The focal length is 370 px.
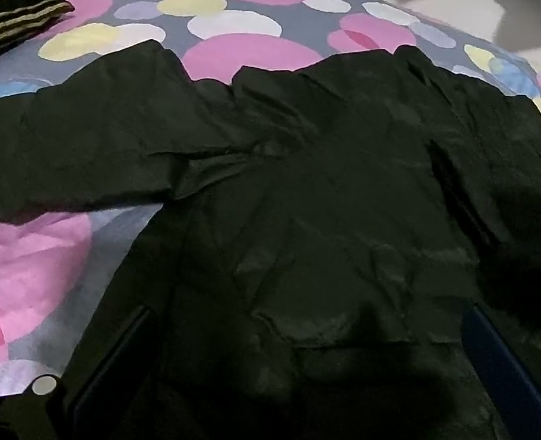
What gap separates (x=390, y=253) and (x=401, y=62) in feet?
0.823

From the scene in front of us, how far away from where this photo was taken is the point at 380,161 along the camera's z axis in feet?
0.811

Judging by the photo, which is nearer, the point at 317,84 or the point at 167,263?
the point at 167,263

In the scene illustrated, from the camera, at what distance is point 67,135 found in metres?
0.209

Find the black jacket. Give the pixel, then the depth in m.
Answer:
(312, 188), 0.213 m

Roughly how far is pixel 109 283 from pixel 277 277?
87 mm

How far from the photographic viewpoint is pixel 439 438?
4.33 inches

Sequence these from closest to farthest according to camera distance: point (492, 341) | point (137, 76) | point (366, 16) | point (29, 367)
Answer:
point (492, 341)
point (29, 367)
point (137, 76)
point (366, 16)

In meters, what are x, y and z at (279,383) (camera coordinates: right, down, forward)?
(0.002, 0.062, 0.129)

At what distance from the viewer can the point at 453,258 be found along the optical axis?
0.195 m

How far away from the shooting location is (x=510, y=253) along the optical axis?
0.561 feet

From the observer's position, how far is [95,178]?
19.0cm

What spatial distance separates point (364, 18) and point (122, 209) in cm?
46.9

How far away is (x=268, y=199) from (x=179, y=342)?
9.3 cm

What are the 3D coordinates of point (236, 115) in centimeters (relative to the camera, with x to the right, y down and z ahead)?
(-2.5, -7.3, 25.1)

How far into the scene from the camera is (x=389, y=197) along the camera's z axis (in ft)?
0.727

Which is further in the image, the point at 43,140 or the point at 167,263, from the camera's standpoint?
the point at 43,140

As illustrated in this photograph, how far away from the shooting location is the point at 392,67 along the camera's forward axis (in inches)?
13.12
